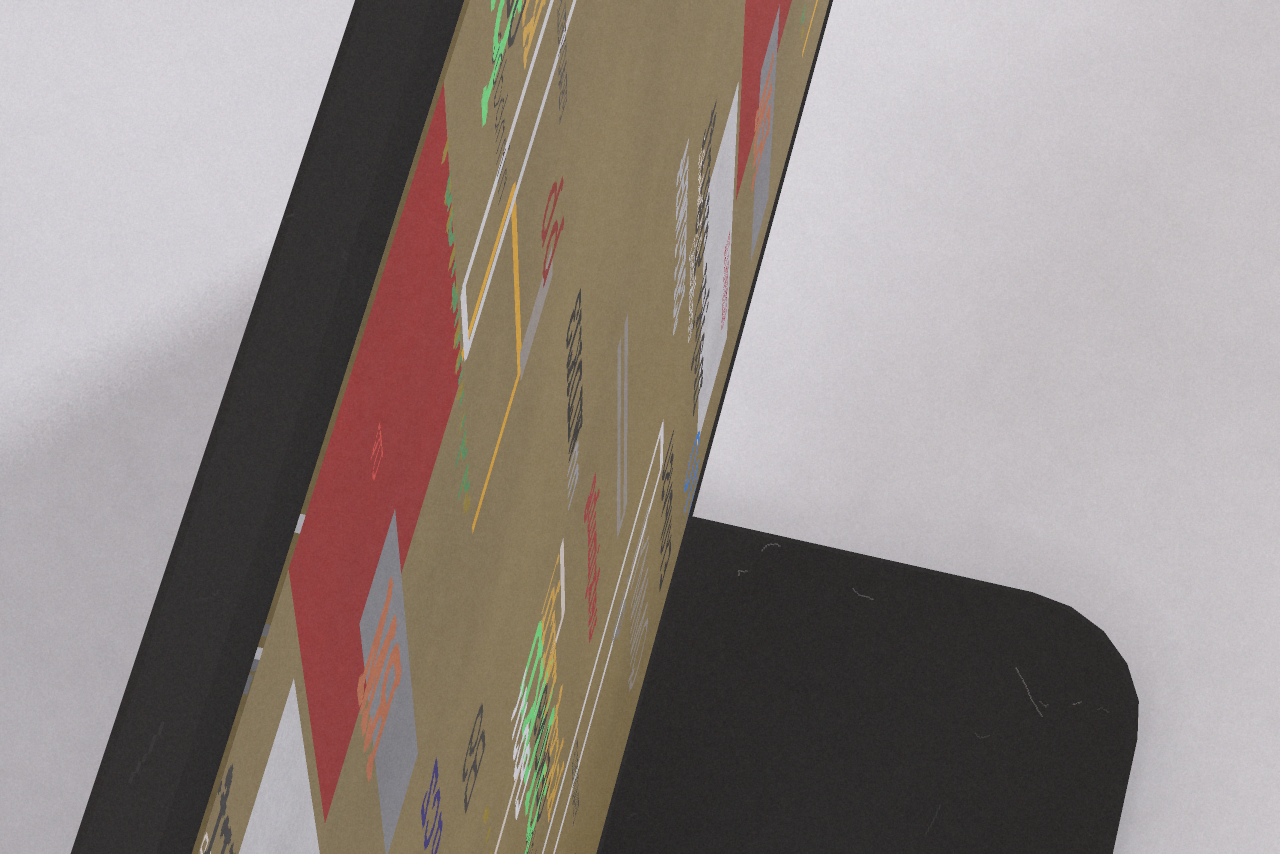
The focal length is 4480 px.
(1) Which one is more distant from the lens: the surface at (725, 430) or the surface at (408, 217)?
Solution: The surface at (725, 430)
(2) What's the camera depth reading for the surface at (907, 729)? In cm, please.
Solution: Around 84.7 cm
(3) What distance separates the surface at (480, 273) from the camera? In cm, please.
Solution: Around 45.8 cm
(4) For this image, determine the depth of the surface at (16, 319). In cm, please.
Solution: Around 89.9 cm
